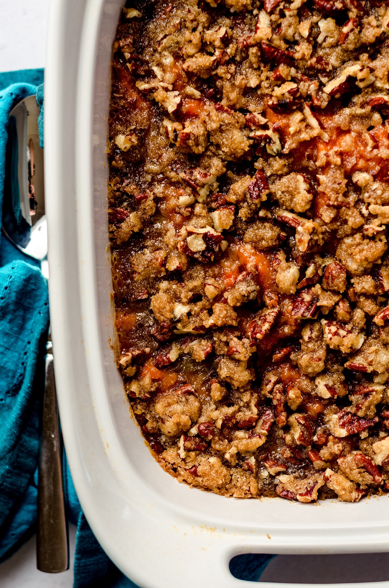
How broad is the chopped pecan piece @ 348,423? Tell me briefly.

Roughly 11 mm.

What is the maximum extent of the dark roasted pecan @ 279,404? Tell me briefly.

Around 18 mm, longest side.

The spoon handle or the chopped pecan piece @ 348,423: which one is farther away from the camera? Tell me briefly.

The spoon handle, I'd say.

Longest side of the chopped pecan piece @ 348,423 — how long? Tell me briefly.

About 21 mm, I think.

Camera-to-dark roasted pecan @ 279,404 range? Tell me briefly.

278 mm.

